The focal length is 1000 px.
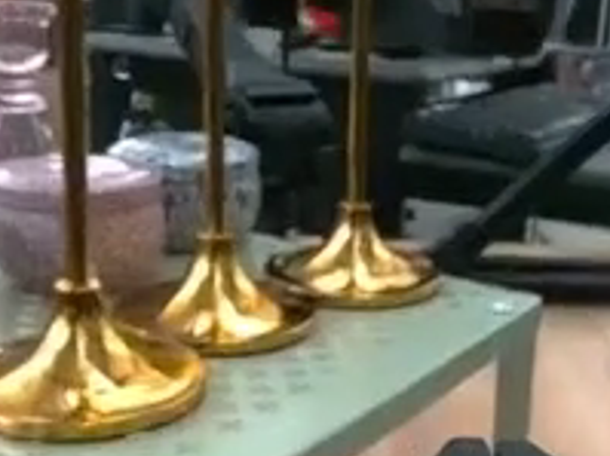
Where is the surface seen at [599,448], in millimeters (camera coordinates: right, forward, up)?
(151, 490, -113)

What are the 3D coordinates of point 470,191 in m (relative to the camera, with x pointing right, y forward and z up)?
(0.137, 0.811, 0.029)

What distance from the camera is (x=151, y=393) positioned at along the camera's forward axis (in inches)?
10.45

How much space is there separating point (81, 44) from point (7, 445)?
10.0cm

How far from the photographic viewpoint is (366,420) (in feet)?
0.90

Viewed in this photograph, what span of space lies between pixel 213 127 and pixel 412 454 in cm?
22.9

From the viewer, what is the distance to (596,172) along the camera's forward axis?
80.5 centimetres

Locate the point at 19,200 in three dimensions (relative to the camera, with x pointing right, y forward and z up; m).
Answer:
(-0.095, 0.349, 0.009)

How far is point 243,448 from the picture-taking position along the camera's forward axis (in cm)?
25.1

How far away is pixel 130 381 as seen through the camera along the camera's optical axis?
267mm

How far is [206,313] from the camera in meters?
0.32

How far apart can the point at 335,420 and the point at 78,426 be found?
0.07 metres

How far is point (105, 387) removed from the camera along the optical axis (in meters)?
0.26

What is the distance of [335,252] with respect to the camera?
1.216ft

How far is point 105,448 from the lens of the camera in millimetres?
250
